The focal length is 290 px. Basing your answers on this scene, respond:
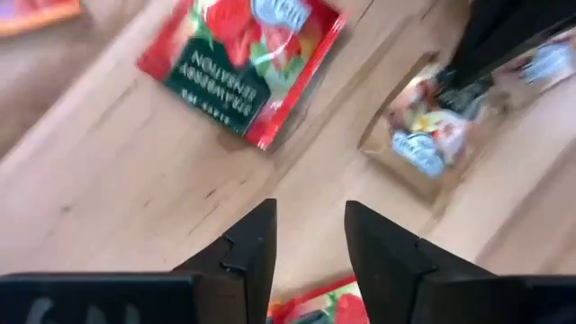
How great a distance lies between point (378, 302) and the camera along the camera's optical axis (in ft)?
0.25

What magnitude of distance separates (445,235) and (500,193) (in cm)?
4.3

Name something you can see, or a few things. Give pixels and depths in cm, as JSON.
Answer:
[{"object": "red strawberry sachet", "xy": [239, 62], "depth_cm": 12.9}, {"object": "pale sachet", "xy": [421, 135], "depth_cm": 15.4}]

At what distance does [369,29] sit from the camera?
145 mm

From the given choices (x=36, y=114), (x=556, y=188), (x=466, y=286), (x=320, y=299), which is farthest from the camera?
(x=556, y=188)

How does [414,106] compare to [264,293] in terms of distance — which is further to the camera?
[414,106]

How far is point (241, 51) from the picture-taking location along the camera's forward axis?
0.423 ft

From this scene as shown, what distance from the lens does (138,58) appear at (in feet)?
0.41

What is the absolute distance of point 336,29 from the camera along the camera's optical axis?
0.453ft

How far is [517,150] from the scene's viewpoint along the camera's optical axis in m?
0.17

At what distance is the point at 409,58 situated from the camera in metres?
0.15

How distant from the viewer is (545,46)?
163mm

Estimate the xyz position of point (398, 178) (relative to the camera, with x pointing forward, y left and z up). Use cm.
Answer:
(15.7, -5.8, -0.7)

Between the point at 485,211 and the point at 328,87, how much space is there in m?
0.12

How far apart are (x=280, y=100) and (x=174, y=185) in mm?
63

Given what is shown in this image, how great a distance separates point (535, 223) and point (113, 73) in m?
0.25

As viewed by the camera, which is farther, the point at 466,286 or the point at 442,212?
the point at 442,212

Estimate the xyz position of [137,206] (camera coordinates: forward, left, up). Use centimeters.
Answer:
(13.1, 6.9, -1.9)
